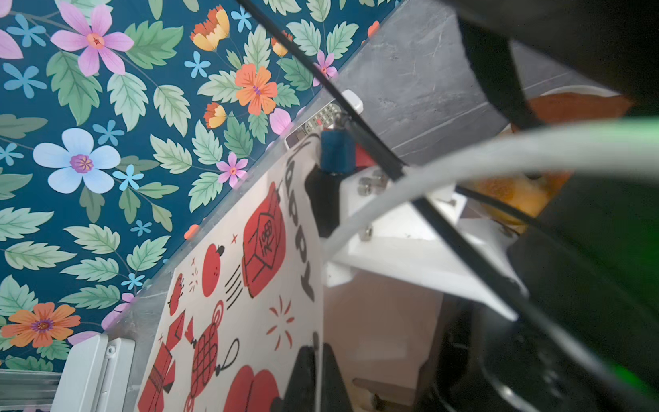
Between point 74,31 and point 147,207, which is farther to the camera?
point 147,207

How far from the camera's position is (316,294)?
0.314ft

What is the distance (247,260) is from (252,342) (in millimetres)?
50

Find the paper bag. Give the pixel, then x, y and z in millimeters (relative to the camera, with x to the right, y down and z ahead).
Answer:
(239, 296), at (-53, 50, 156)

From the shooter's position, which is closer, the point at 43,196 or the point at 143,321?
the point at 43,196

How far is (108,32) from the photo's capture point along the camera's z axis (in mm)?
311

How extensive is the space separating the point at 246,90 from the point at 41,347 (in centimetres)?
51.6

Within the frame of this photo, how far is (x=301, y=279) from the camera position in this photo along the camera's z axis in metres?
0.106

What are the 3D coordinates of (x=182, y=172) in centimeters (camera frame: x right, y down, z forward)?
(-24.3, -5.2, 43.0)

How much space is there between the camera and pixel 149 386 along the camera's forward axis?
222 millimetres

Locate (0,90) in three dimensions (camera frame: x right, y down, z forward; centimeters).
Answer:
(-36.1, -11.9, 27.6)

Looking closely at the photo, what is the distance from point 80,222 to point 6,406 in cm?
30.5

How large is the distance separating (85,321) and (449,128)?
633 mm

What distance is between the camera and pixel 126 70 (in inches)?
13.24

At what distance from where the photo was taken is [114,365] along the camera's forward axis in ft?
1.169

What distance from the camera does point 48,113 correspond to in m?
0.307

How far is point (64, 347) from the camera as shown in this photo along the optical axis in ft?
1.426

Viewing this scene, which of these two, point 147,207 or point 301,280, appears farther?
point 147,207
